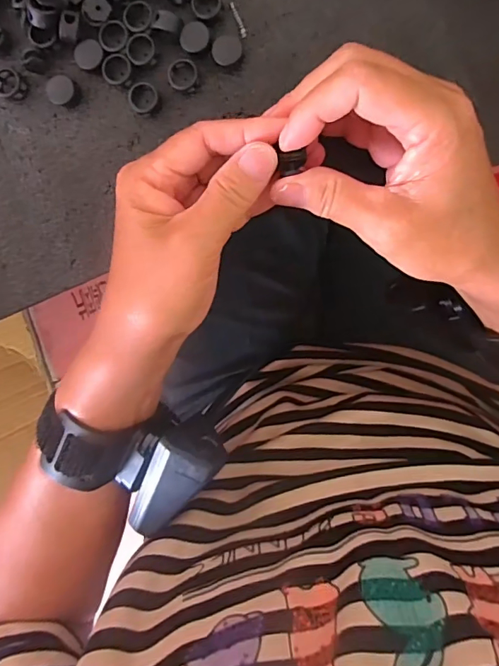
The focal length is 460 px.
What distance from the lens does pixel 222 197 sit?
0.648ft

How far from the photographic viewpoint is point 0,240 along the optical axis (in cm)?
26.8

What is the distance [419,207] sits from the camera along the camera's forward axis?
195 mm

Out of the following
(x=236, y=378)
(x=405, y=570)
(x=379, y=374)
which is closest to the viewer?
(x=405, y=570)

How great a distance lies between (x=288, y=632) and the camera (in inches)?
8.51

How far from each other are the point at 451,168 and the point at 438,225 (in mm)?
24

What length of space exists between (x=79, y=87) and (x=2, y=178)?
74 millimetres

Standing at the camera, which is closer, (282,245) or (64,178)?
(64,178)

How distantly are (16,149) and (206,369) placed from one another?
0.253m

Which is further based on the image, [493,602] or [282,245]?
[282,245]

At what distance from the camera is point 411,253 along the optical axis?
0.671ft

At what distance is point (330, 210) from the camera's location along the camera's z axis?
21.0 cm

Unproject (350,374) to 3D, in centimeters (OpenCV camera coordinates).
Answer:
(7.9, 2.9, 38.1)

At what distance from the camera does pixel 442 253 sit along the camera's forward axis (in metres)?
0.205

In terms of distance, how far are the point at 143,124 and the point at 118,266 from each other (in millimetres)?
96

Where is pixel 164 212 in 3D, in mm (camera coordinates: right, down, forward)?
(-40, -56, 205)

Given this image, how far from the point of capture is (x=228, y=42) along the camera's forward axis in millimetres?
229

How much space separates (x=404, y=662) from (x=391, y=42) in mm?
287

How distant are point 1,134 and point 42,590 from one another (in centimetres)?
25.9

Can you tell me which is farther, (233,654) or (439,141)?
(233,654)

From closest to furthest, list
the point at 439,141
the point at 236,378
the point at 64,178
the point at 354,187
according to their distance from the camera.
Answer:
the point at 439,141 < the point at 354,187 < the point at 64,178 < the point at 236,378

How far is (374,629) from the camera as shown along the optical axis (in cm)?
20.7

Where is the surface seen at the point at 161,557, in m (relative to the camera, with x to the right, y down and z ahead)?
(-0.048, 0.116, 0.266)
